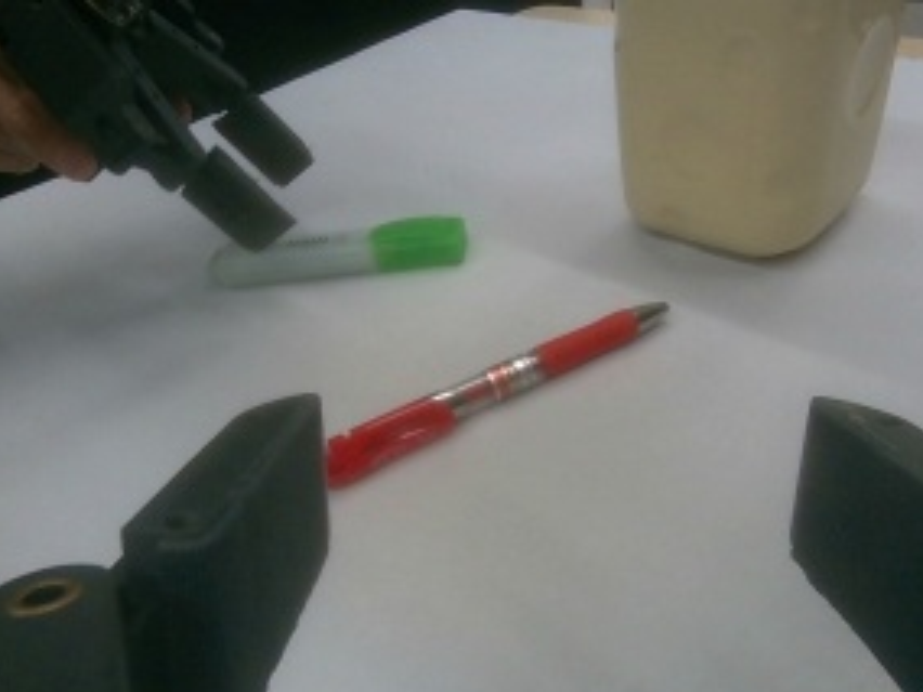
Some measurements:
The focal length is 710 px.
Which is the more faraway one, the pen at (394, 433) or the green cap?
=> That's the green cap.
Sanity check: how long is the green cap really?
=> 4.3 cm.
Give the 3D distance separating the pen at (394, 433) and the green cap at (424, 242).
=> Approximately 11.9 cm.
